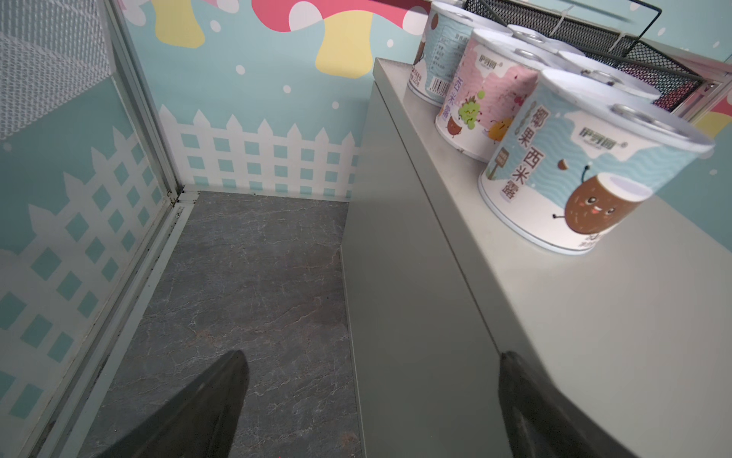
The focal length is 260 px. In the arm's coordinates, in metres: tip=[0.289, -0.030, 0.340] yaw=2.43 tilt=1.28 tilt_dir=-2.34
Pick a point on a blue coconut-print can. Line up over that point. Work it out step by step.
Blue coconut-print can: at (586, 174)
Where the gripper would land: below the image
Offset right in the image ≈ 0.087 m
Offset up in the image ≈ 0.061 m
Image right, in the arm's axes = (cos(yaw), sin(yaw)) = (cos(2.43), sin(2.43)) = (-0.757, 0.653)
Image up, in the arm's axes = (-sin(yaw), cos(yaw)) = (-0.653, -0.757)
Move = offset right × image right + offset up × image up = 0.087 × (-0.757, 0.653) + 0.061 × (-0.653, -0.757) = (-0.106, 0.011) m
New position = tip + move = (0.289, -0.030) + (-0.106, 0.011) = (0.183, -0.019) m
Length of the move = √((-0.106)² + 0.011²) = 0.107 m
Already lined up (within 0.02 m)? 0.107 ≥ 0.02, so no
